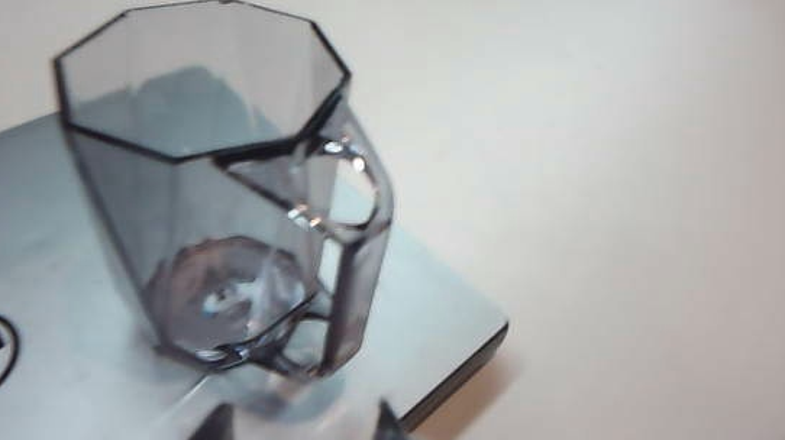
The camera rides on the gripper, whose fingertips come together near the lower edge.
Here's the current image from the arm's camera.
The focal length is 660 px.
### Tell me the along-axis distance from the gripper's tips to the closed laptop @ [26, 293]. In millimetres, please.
125

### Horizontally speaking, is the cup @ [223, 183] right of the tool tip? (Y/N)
N

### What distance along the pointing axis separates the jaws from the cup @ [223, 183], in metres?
0.074

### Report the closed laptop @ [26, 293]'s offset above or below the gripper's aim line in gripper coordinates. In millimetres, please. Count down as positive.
81

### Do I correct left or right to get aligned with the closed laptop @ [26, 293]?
left

